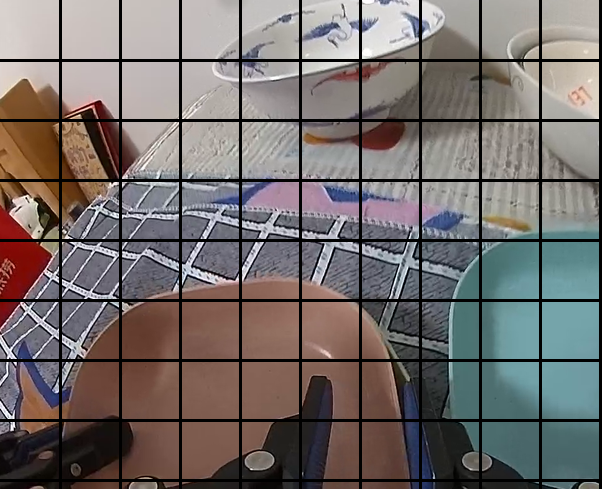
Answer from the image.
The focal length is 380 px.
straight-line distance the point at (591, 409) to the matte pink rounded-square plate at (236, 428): 15.6 cm
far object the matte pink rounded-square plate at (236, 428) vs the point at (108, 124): the point at (108, 124)
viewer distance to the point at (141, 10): 43.0 cm
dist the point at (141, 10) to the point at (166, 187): 31.8 cm
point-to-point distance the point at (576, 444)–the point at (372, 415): 9.0 cm
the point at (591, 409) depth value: 11.7 cm
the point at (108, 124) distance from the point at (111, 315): 56.0 cm
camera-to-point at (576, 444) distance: 11.1 cm
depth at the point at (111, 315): 21.8 cm
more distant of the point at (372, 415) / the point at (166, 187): the point at (166, 187)
